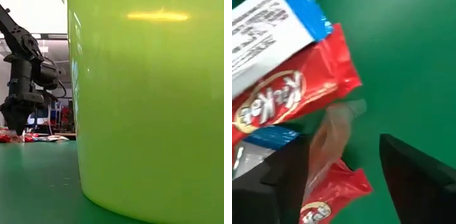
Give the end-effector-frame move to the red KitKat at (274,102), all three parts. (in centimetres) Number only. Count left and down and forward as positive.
[+3.4, -2.5, -0.7]
